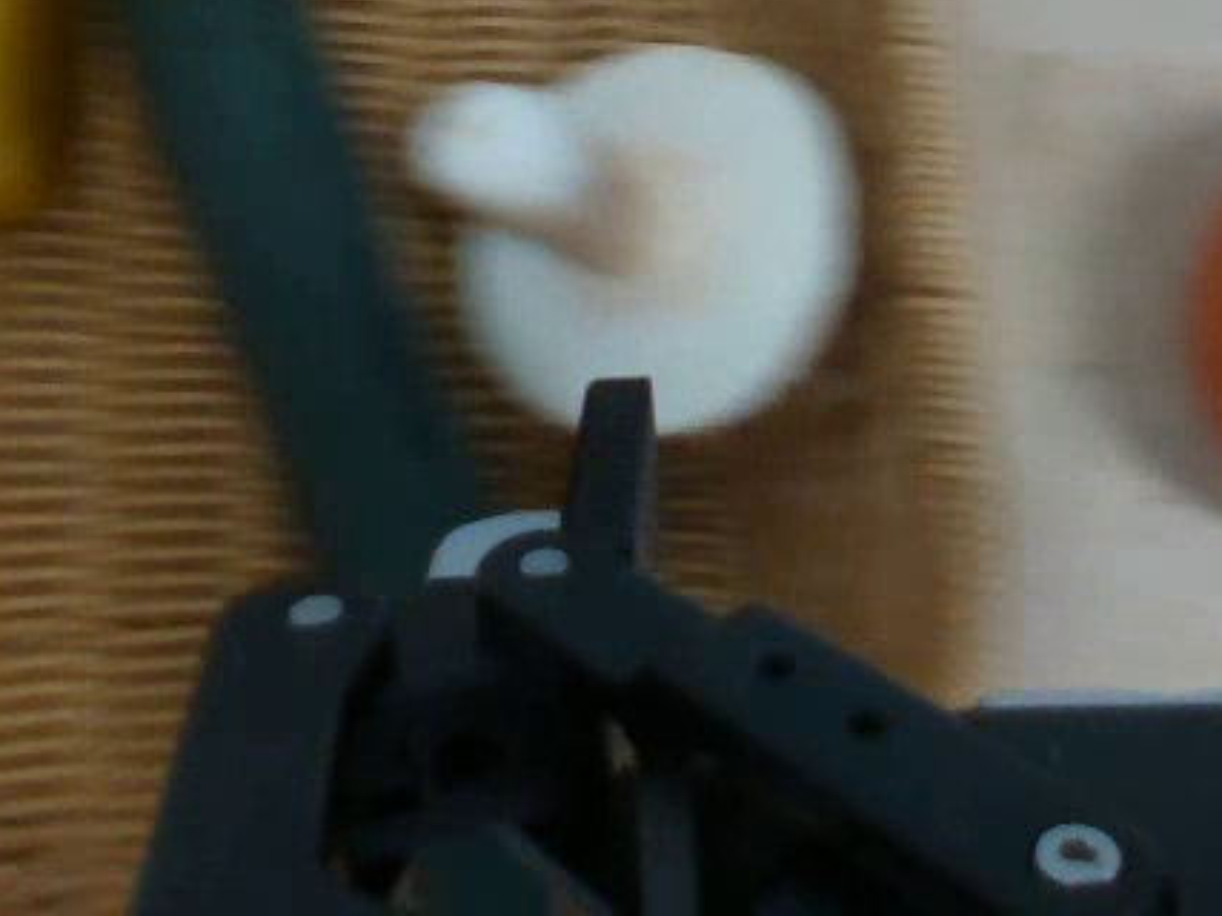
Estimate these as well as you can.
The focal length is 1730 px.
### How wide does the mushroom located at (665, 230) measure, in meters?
Close to 0.080 m.

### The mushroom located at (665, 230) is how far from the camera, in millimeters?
Looks like 312 mm.

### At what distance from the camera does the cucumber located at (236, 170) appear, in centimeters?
Close to 31.8 cm.

